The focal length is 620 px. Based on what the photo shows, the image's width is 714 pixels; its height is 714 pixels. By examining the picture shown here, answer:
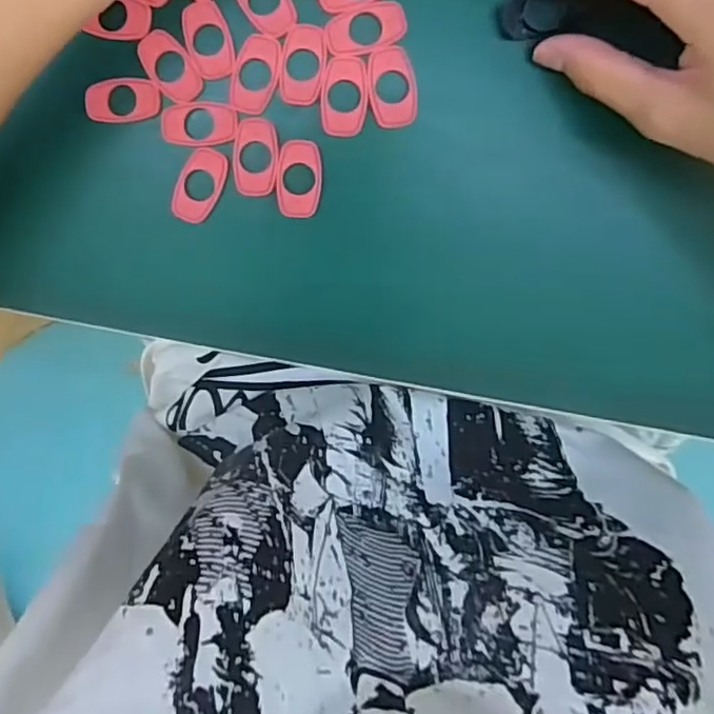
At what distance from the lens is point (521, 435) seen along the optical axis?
383 millimetres

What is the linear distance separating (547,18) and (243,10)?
11.8cm

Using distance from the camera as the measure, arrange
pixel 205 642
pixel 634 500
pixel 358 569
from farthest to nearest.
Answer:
1. pixel 634 500
2. pixel 358 569
3. pixel 205 642

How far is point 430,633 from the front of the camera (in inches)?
11.98

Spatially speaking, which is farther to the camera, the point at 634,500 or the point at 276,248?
the point at 634,500

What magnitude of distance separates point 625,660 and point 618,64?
0.219 m

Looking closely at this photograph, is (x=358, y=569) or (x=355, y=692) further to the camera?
(x=358, y=569)

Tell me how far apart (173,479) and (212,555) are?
0.306 ft

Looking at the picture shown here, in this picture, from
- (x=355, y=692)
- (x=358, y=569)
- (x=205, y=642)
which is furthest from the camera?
(x=358, y=569)

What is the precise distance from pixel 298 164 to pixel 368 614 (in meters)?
0.192

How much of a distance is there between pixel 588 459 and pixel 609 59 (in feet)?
0.703

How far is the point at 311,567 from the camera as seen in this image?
0.964 ft

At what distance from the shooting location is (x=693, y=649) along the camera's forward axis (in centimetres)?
29.5

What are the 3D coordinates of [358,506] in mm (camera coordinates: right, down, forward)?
(-6, 66, 331)

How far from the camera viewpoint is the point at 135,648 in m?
0.226

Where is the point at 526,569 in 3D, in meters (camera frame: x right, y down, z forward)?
(0.065, 0.085, 0.322)

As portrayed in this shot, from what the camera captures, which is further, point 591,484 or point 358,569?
point 591,484

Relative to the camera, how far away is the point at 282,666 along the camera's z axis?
0.258 meters

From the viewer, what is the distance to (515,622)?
1.008ft

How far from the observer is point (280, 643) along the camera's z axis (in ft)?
0.860

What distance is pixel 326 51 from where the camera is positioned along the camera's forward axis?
0.759 feet

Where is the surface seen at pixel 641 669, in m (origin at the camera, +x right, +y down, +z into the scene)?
(0.095, 0.105, 0.287)

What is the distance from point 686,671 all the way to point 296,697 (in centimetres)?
14.0
